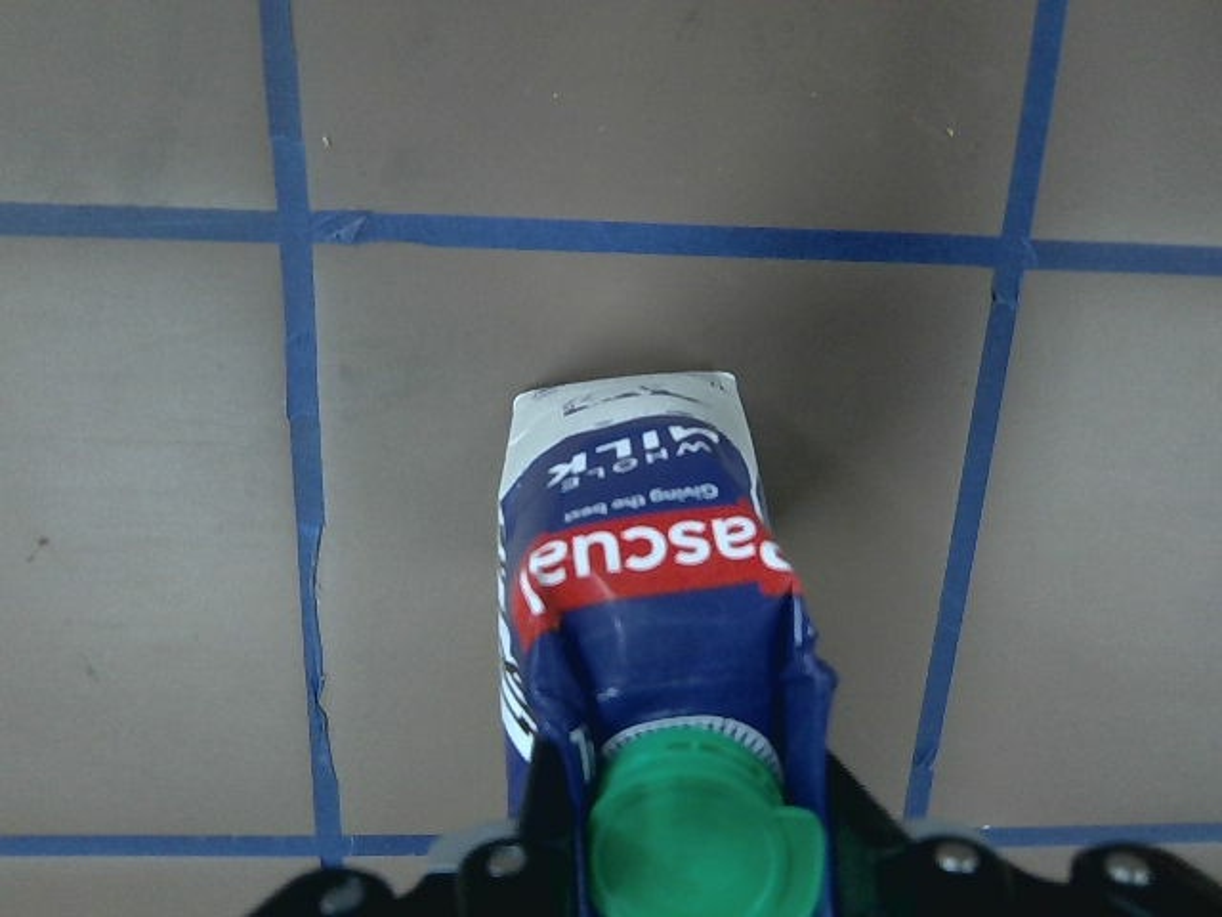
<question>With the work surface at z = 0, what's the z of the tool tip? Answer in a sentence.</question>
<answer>The drop is 162 millimeters.</answer>
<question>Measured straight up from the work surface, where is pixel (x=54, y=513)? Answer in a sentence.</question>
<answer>Its height is 0 millimeters.</answer>
